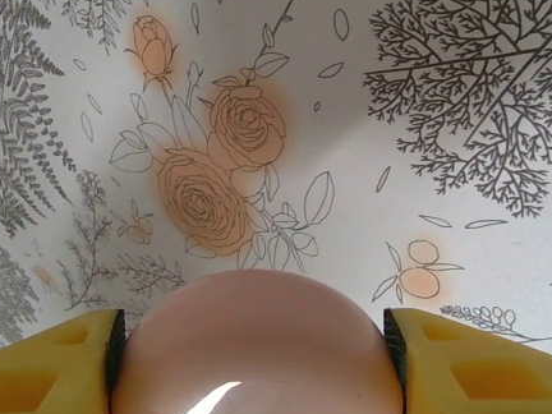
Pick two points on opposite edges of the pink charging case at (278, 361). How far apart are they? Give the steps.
Physical size ≈ 4.3 cm
Opposite edges: (122, 361), (390, 361)
Size in pixels = 390 - 122 = 268 px
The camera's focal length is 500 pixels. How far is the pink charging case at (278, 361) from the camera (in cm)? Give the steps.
Distance = focal length · physical size / size in pixels = 500 · 4.3 / 268 = 8.0 cm
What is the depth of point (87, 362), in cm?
7.1
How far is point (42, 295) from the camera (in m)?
0.30
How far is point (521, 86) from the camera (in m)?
0.10
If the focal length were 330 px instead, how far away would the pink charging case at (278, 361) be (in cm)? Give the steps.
Distance = focal length · physical size / size in pixels = 330 · 4.3 / 268 = 5.3 cm
